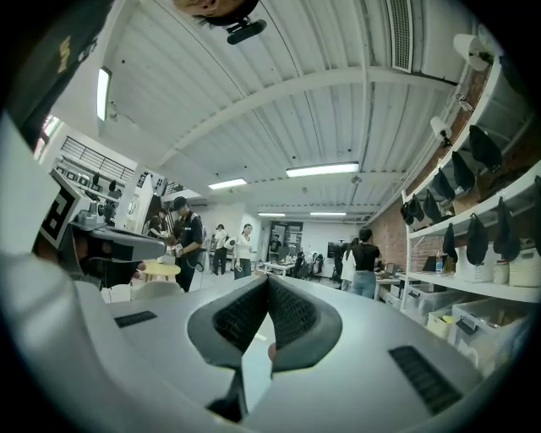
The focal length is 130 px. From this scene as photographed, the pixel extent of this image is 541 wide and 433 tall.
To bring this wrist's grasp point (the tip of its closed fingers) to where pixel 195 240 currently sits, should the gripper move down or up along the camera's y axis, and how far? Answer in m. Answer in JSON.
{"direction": "down", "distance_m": 0.311}

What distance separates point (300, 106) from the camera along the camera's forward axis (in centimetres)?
131.8

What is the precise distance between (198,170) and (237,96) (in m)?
2.536

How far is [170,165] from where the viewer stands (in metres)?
3.002

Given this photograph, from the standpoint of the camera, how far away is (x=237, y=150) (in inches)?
91.53

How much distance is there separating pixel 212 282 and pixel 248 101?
12.519 feet

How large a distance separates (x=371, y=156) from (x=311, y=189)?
177.6 centimetres

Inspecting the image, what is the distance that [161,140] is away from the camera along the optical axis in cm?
204.4

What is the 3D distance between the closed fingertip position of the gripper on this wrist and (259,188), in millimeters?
3807

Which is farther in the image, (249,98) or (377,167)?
(377,167)

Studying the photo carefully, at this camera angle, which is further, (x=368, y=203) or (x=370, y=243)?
(x=368, y=203)

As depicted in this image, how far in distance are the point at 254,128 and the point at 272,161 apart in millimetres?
843

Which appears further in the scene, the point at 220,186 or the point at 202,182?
the point at 202,182

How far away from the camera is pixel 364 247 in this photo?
149.8 centimetres

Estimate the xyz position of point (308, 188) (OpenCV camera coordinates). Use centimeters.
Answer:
(108.6, -70.5, 341.2)

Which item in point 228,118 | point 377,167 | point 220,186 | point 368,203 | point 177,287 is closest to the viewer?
point 177,287

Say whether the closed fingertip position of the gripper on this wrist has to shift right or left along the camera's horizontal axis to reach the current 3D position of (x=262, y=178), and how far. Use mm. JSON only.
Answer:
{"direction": "left", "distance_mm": 185}

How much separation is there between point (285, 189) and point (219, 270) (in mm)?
3377

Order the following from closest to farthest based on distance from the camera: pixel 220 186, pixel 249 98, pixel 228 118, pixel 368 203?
pixel 249 98 → pixel 228 118 → pixel 220 186 → pixel 368 203

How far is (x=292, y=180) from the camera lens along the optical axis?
3121 millimetres

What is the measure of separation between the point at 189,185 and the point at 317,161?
13.971 ft

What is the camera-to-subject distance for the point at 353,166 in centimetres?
167.5

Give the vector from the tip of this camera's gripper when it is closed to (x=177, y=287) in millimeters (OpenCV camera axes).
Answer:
(-736, 543, 707)

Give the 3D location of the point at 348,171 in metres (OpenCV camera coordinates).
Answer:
(1.274, -0.684, 1.812)

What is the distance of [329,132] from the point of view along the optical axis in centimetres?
161.1

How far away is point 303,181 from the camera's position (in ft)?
10.094

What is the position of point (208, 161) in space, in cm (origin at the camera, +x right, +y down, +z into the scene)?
(-148.7, -125.0, 278.8)
